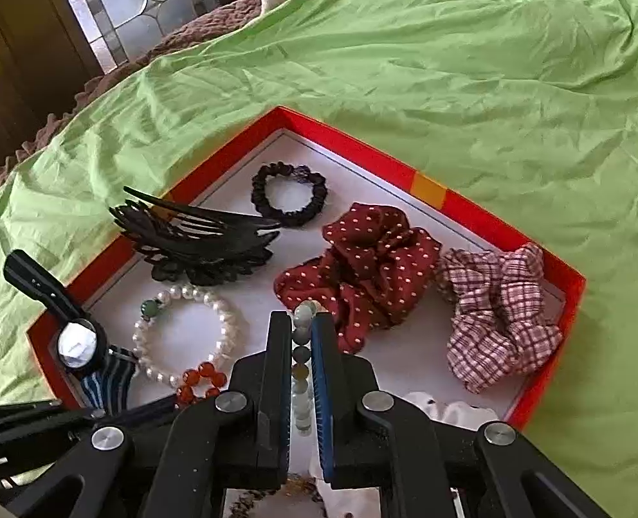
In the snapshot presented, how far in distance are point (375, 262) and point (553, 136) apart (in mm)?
230

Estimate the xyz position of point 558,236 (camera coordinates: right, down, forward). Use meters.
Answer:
(0.179, -0.013, 0.256)

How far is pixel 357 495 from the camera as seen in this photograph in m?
0.152

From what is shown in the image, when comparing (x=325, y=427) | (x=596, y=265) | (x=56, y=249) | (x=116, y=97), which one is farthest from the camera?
(x=116, y=97)

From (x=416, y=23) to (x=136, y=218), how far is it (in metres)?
0.362

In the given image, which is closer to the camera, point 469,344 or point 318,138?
point 469,344

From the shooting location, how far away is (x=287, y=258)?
10.19 inches

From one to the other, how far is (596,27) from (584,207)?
0.816 ft

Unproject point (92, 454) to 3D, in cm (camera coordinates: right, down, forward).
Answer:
(-4.3, 4.0, 6.1)

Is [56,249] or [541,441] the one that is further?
[56,249]

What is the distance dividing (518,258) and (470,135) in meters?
0.148

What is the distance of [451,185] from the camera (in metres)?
0.289

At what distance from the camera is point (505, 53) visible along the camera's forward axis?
347 mm

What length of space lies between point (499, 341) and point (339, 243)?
105mm

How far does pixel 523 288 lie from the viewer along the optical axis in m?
0.201

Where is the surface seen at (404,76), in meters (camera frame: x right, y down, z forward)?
(0.090, -0.183, 0.366)

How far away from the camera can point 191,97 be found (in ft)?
1.200

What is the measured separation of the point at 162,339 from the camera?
23.7cm

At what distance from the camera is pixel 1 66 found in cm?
54.1

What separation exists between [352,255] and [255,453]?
158mm

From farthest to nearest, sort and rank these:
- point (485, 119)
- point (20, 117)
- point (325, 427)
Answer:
point (20, 117)
point (485, 119)
point (325, 427)

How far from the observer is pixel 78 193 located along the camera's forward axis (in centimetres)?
32.0

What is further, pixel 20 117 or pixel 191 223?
pixel 20 117
